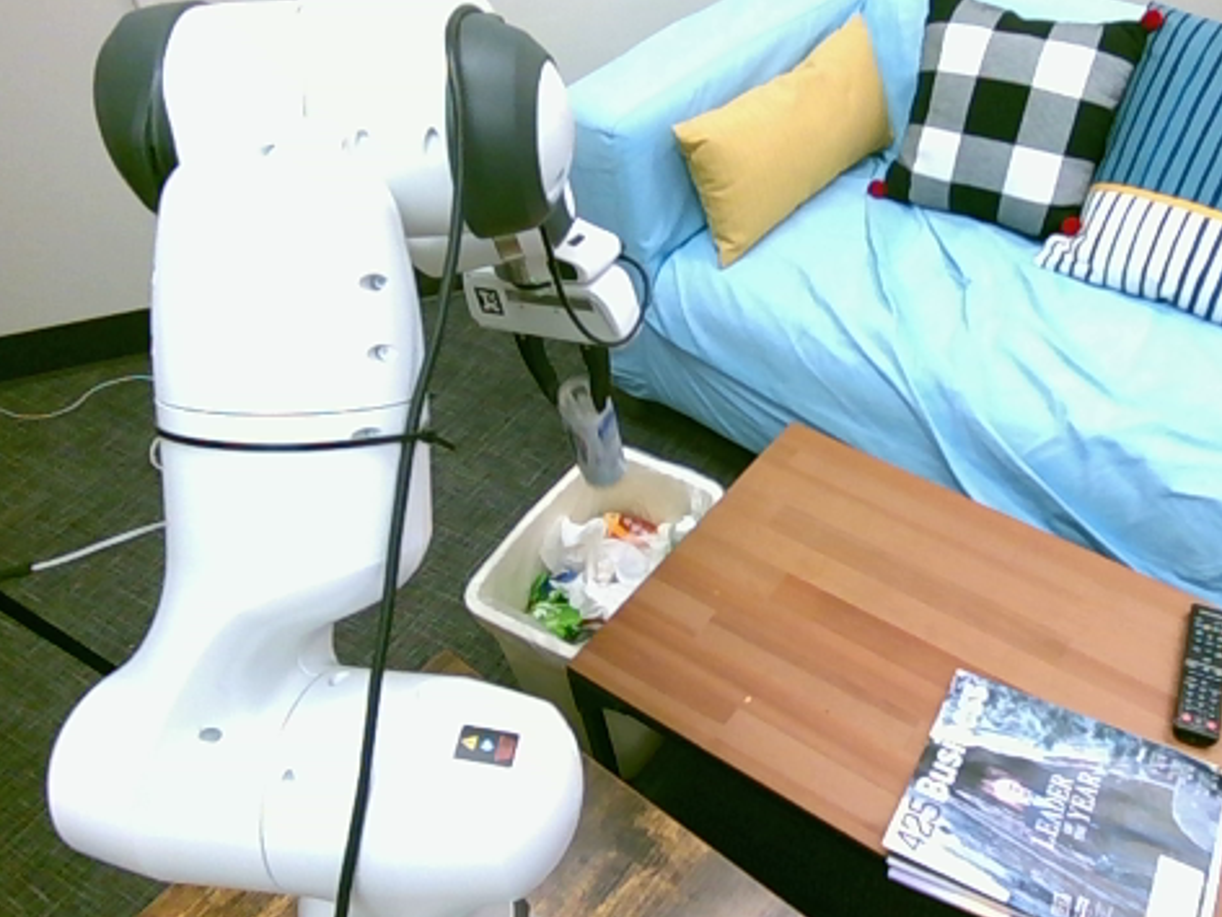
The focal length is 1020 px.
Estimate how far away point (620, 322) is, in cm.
100.7
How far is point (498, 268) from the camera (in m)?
0.99
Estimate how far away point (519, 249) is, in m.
0.88
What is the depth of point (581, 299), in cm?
101.0
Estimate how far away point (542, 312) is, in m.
1.04
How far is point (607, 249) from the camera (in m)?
0.99
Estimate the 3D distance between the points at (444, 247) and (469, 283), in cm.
20.7
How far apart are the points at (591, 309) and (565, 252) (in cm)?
6.4
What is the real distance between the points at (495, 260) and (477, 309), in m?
0.21
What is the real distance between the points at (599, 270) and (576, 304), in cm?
5.3
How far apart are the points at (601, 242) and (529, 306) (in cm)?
11.4
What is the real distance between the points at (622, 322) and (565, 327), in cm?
7.0
